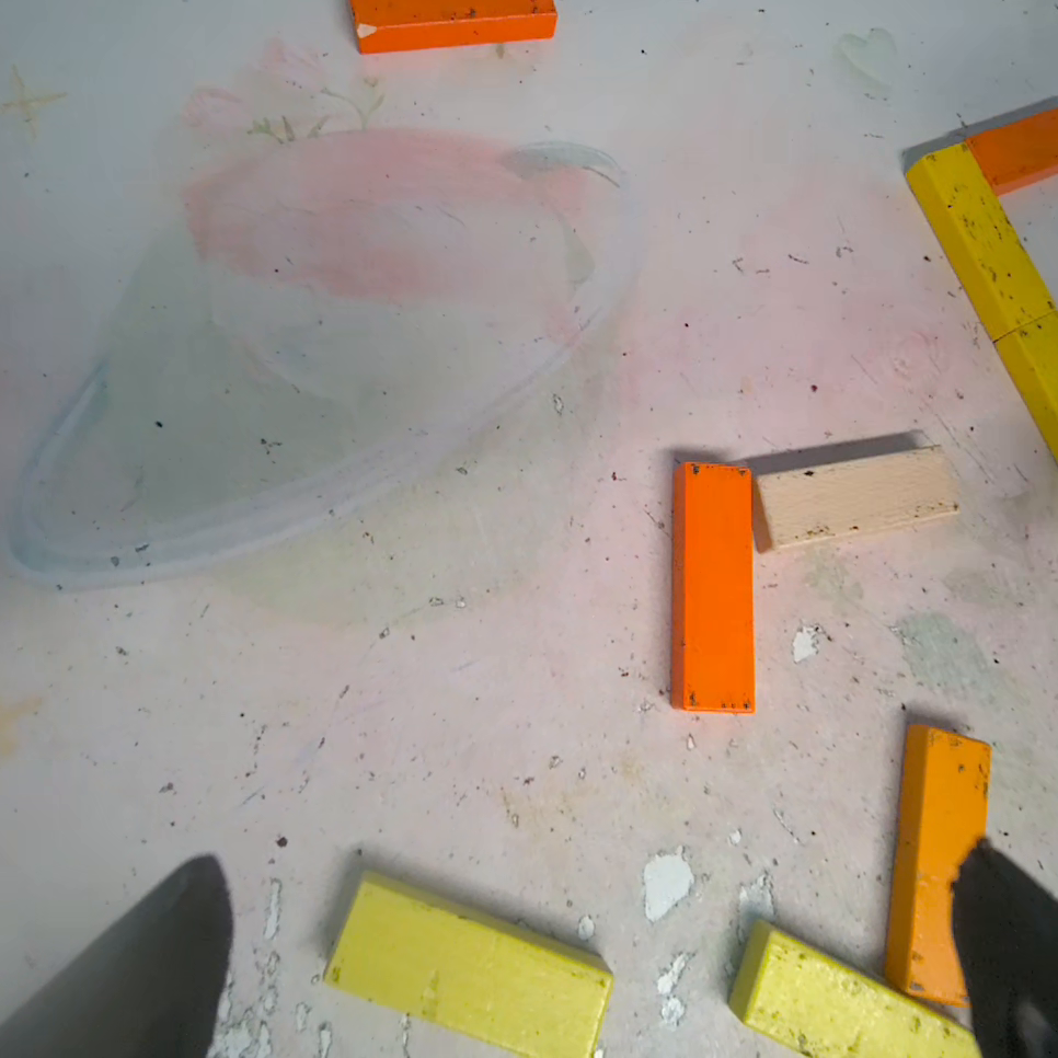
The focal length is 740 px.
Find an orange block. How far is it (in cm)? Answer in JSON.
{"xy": [712, 490], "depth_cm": 29.1}
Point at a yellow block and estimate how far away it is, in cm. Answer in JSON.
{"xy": [427, 955], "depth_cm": 23.5}
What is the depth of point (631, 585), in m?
0.289
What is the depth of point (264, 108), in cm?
30.9
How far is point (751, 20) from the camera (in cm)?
37.1
